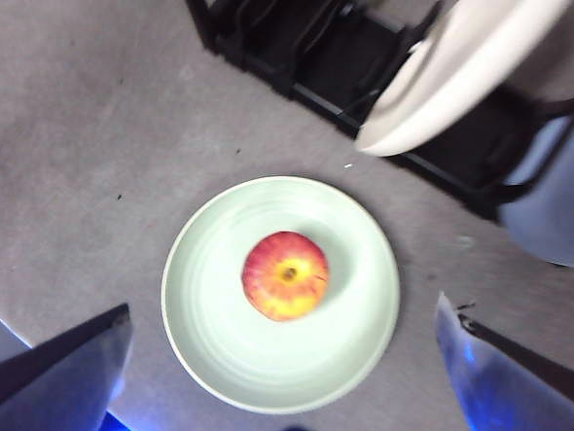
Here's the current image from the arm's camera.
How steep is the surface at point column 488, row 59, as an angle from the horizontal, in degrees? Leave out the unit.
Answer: 48
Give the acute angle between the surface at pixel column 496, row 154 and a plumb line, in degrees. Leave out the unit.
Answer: 79
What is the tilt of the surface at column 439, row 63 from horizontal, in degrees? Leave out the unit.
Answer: 61
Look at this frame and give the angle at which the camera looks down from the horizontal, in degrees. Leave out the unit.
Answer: 75
